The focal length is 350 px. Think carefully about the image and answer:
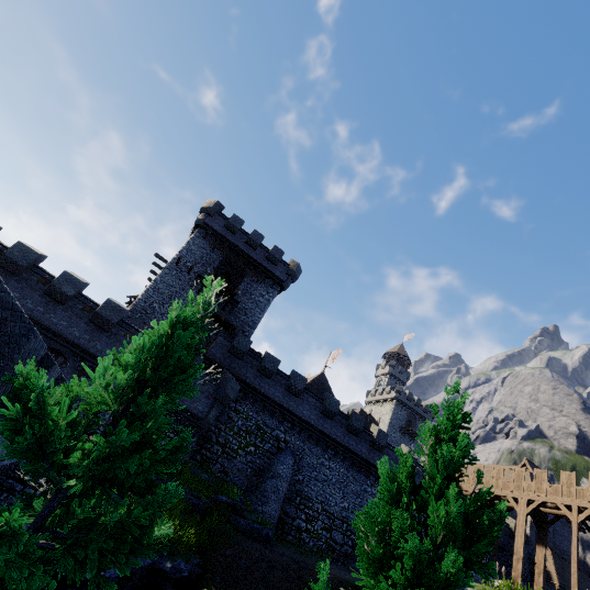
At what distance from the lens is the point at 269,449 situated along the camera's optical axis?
2810cm

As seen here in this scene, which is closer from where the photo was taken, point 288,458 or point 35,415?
point 35,415

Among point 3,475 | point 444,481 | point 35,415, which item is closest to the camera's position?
point 35,415

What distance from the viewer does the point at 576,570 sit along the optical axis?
76.1 feet

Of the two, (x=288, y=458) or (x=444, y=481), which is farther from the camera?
(x=288, y=458)

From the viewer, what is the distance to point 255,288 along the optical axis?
34796 millimetres

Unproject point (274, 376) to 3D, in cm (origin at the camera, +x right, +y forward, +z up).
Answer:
(-178, 2999, -705)

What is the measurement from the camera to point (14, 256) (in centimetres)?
2154

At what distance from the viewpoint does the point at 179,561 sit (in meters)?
13.4

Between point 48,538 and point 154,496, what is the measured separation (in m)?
2.43

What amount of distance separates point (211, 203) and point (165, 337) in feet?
99.8

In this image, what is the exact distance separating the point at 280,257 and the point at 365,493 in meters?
23.6

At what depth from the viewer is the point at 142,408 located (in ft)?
18.4

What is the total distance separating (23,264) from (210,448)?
17.3m

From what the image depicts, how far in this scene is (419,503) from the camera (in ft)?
19.7

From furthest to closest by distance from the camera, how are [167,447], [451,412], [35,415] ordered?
[451,412], [167,447], [35,415]

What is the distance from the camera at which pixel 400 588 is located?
464 cm

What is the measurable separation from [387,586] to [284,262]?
109 ft

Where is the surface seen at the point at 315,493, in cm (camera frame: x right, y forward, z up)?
(175, 2855, -1663)

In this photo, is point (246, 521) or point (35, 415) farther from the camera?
point (246, 521)

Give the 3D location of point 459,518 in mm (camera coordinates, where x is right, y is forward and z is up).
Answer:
(2597, 5333, -3521)

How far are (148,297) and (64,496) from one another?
1021 inches

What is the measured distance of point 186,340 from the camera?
6.90 m
